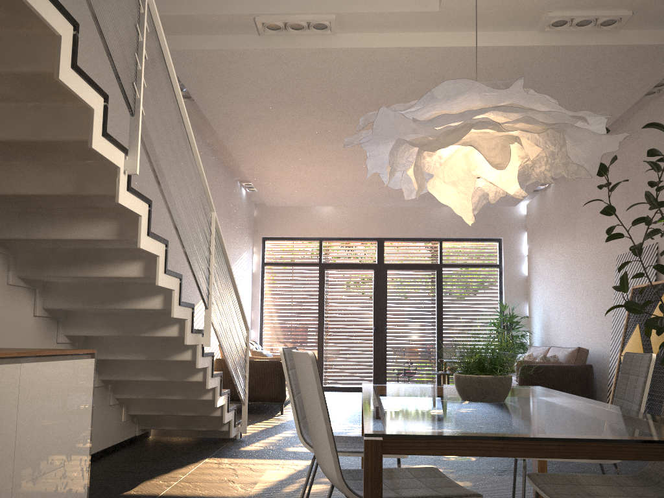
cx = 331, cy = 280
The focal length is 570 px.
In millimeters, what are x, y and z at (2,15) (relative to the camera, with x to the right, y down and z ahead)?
(-1236, -997, 2157)

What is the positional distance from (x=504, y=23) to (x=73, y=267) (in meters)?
3.78

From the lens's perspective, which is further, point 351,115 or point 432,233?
point 432,233

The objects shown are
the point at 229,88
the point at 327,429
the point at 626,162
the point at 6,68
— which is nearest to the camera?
the point at 327,429

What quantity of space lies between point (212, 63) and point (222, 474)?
3.52 metres

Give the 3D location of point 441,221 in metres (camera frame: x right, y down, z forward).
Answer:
(2.07, -1.12, 10.83)

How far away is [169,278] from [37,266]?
763 mm

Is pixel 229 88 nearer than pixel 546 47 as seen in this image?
No

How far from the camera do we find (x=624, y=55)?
4.92m

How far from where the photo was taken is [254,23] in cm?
473

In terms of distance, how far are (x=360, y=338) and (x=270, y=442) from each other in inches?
222

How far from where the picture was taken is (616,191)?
6.97 m

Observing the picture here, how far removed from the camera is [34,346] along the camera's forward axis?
11.9 feet

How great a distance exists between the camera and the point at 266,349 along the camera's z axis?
10.9 m

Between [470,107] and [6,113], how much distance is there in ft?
6.58

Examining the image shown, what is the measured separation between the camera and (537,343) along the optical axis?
32.8 feet

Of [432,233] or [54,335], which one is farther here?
[432,233]

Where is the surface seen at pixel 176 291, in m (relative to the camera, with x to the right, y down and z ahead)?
(-0.97, 0.07, 3.60)

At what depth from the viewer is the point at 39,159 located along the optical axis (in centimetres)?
279

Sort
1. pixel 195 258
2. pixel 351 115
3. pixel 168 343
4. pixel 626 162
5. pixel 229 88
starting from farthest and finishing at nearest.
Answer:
1. pixel 626 162
2. pixel 351 115
3. pixel 229 88
4. pixel 168 343
5. pixel 195 258

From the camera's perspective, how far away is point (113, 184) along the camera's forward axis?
2.79 meters

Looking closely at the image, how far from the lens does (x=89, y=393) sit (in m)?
3.06

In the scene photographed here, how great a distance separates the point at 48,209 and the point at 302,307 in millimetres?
7975
